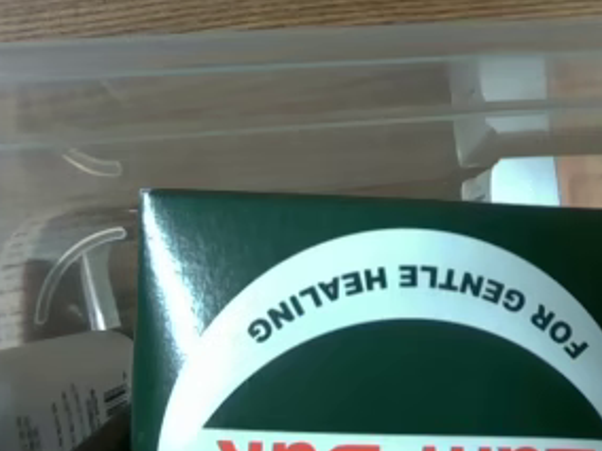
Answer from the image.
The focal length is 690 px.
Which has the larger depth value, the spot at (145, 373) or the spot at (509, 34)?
That would be the spot at (509, 34).
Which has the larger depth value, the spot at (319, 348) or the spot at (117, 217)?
That would be the spot at (117, 217).
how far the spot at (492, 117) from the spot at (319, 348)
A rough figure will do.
That's roughly 129 mm.
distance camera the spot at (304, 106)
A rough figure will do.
The spot at (304, 106) sits about 190 mm away.
